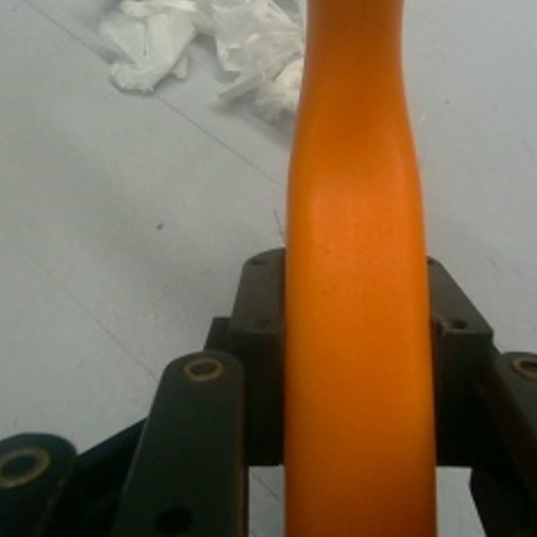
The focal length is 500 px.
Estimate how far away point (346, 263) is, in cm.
7.9
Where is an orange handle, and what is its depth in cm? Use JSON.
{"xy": [359, 442], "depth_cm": 7.1}
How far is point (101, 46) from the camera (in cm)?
25.0
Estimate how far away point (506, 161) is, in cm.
21.6
